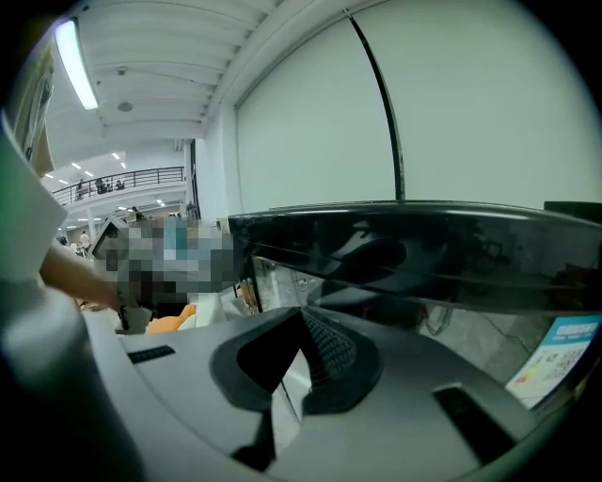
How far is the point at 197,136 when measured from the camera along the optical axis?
2.04 meters

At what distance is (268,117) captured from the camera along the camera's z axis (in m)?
1.10

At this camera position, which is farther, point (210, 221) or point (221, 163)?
point (210, 221)

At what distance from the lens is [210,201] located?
221.3 cm

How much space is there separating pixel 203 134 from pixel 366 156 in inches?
122.83

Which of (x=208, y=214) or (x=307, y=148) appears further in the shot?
(x=208, y=214)

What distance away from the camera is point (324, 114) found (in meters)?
0.75

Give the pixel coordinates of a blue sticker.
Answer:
(562, 356)

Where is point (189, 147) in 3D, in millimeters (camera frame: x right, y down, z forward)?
(-5266, -4144, 4930)

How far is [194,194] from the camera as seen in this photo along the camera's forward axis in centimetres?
522.1

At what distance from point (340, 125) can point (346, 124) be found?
0.145 ft

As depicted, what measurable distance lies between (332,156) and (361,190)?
0.28m

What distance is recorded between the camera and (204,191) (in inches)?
96.06

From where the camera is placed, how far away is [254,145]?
1328 millimetres

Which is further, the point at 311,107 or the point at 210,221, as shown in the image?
the point at 210,221

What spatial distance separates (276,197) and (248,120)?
1.06m

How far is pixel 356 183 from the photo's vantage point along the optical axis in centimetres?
74.3

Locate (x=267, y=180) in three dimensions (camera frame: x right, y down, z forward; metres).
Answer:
(-0.333, -0.534, 1.285)
